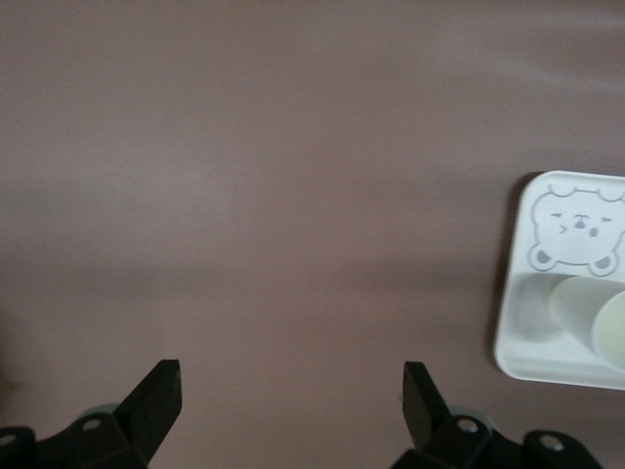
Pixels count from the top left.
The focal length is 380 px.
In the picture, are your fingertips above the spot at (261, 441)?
Yes.
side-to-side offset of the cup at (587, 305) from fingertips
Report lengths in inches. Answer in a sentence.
The left-right offset of the cup at (587, 305) with respect to the end effector is 9.9 inches to the right.
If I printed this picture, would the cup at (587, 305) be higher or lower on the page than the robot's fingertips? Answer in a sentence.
In the picture, the cup at (587, 305) appears higher than the robot's fingertips.
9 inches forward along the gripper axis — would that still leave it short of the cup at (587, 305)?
no
